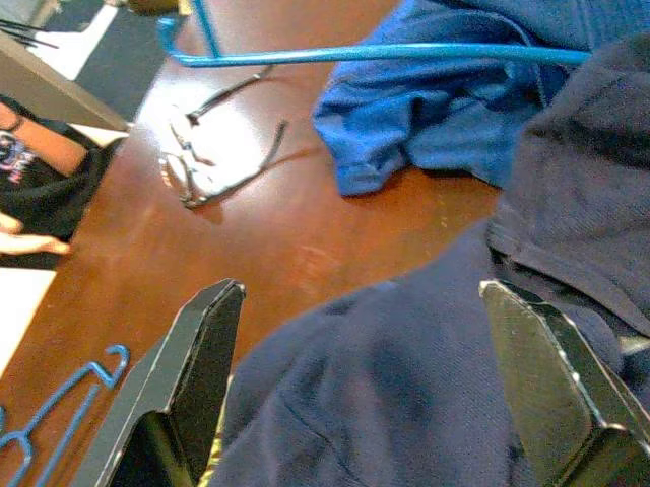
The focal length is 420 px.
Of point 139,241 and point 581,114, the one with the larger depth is point 139,241.
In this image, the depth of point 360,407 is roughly 158mm.
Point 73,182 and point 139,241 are 561mm apart.
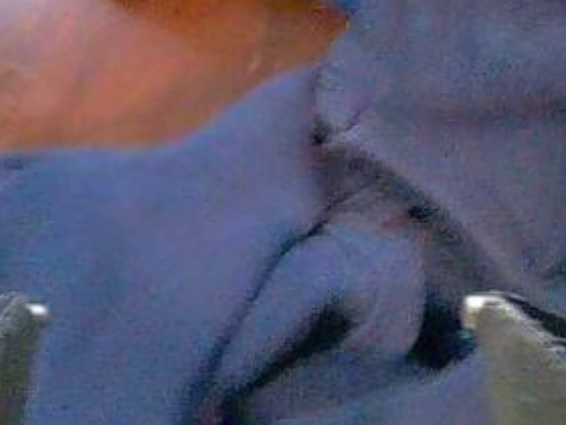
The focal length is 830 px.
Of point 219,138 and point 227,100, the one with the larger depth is point 227,100.
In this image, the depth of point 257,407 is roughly 178mm.
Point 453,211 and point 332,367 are 71mm apart.
